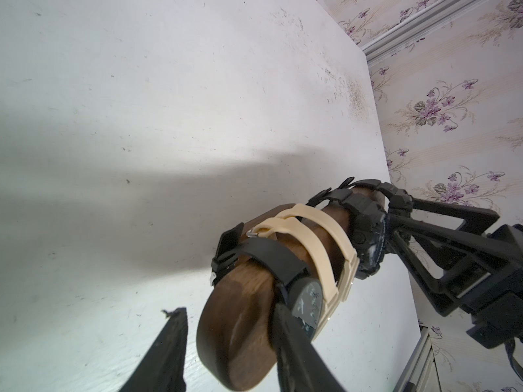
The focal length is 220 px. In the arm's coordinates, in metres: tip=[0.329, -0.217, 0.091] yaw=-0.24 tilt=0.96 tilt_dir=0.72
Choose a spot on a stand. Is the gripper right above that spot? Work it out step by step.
Stand: pixel (235, 339)
Where the gripper would land: (232, 317)
Error right in the picture ≈ -0.001 m
Error up in the picture ≈ -0.007 m
Picture right, in the arm's axes = (cos(yaw), sin(yaw)) = (cos(-0.24), sin(-0.24)) = (0.971, -0.238)
Picture up, in the arm's axes = (-sin(yaw), cos(yaw)) = (0.238, 0.971)
Move = error right × picture right + error up × picture up = -0.001 × (0.971, -0.238) + (-0.007) × (0.238, 0.971) = (-0.003, -0.007) m
Target = tip + move = (0.329, -0.217) + (-0.003, -0.007) = (0.326, -0.224) m
Length of the move = √((-0.003)² + (-0.007)²) = 0.008 m
Lined up (within 0.02 m)? 0.008 < 0.02, so yes
